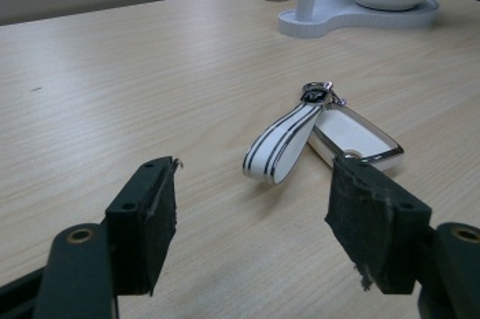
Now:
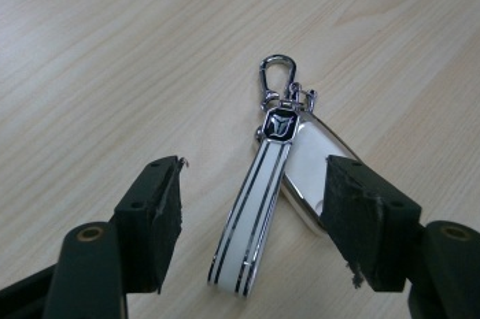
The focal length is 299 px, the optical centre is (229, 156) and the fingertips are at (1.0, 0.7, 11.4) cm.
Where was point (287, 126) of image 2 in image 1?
[319, 96]
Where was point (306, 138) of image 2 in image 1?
[336, 116]
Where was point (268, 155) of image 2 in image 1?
[302, 109]
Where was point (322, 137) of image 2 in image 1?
[351, 120]
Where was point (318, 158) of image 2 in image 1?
[345, 127]
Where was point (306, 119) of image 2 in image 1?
[336, 107]
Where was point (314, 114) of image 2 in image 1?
[345, 106]
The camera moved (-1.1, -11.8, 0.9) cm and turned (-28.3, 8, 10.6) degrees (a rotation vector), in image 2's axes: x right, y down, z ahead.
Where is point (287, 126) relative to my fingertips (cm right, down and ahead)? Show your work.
In image 1: (319, 96)
Lens distortion: small
With the camera's turn undone = (319, 96) rotated by (28.3, -8, -10.6) degrees = (262, -103)
Disparity in y = -103 - 126 = -229 px
Pixels from centre = -103 - 156 = -259 px
Depth = (focal length × move down - pixels from centre × move ahead) / disparity = (299 × (-11.8) - (-259) × 0.9) / (-229) = (-3528.2 - (-233.1)) / (-229) = -3295.1 / (-229) = 14.4 cm
Right of the camera = (x - centre x) × depth / focal length = (287 - 229) × 14.4 / 299 = 2.8 cm
Down from the camera = (y - centre y) × depth / focal length = (126 - 156) × 14.4 / 299 = -1.4 cm
Offset = (right, down, depth) - fingertips = (2.8, -1.4, 14.4) - (1.0, 0.7, 11.4) = (1.8, -2.1, 3.0) cm
Between the fingers? no
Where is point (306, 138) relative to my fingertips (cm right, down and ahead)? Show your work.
In image 1: (336, 116)
Lens distortion: small
With the camera's turn undone = (336, 116) rotated by (28.3, -8, -10.6) degrees = (283, -75)
Disparity in y = -75 - 138 = -213 px
Pixels from centre = -75 - 156 = -231 px
Depth = (focal length × move down - pixels from centre × move ahead) / disparity = (299 × (-11.8) - (-231) × 0.9) / (-213) = (-3528.2 - (-207.9)) / (-213) = -3320.3 / (-213) = 15.6 cm
Right of the camera = (x - centre x) × depth / focal length = (306 - 229) × 15.6 / 299 = 4.0 cm
Down from the camera = (y - centre y) × depth / focal length = (138 - 156) × 15.6 / 299 = -0.9 cm
Offset = (right, down, depth) - fingertips = (4.0, -0.9, 15.6) - (1.0, 0.7, 11.4) = (3.0, -1.6, 4.2) cm
Between the fingers? no
